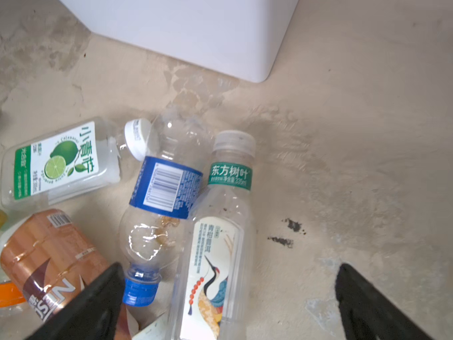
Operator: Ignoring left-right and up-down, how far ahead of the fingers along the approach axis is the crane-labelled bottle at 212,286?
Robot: The crane-labelled bottle at 212,286 is 41 mm ahead.
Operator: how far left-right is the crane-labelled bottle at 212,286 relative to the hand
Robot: About 12 mm to the left, I think.
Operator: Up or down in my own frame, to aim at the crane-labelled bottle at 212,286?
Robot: Move down in the image.
